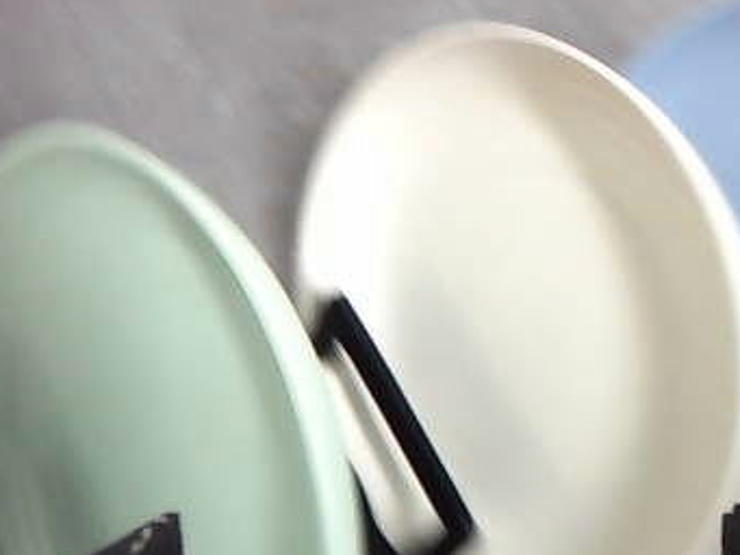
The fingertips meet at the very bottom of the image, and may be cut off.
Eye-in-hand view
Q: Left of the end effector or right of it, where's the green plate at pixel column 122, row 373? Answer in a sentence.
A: In this image, the green plate at pixel column 122, row 373 sits on the gripper's left.
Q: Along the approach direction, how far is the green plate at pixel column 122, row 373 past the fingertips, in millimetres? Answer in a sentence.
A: Projected onto the approach axis, the distance from the fingertips to the green plate at pixel column 122, row 373 comes to 143mm.
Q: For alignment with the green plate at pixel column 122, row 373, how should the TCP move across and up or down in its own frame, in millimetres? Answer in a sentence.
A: In the gripper's frame, pointing the fingers straight at the green plate at pixel column 122, row 373 calls for a shift of 93mm to the left and 34mm down.
